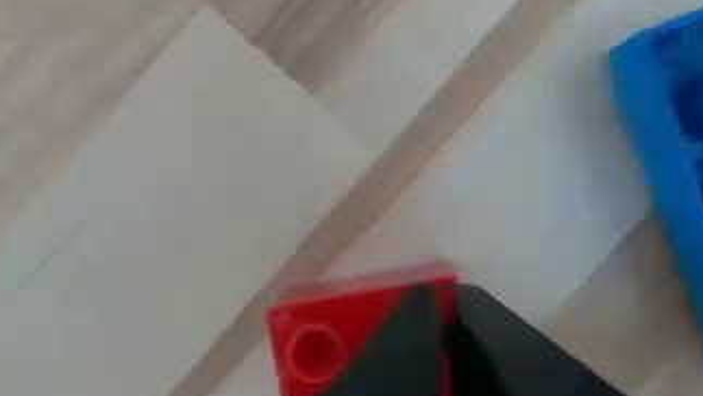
the spot at x=125, y=31 depth from viewpoint ... 4.9 in.
the spot at x=693, y=323 distance from viewpoint ... 4.9 in.
the spot at x=138, y=81 depth estimate ... 4.9 in.
